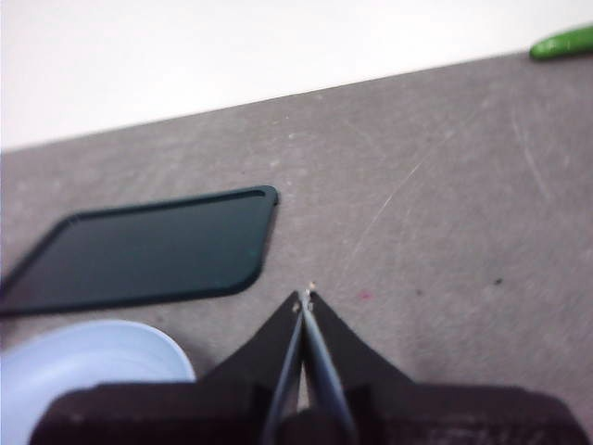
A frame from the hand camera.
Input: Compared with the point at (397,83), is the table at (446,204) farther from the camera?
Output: Nope.
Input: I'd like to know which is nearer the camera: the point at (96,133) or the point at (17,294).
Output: The point at (17,294).
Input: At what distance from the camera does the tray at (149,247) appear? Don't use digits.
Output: Four hundred six millimetres.
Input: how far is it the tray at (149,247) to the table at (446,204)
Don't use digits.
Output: Two hundred eighty-one millimetres.
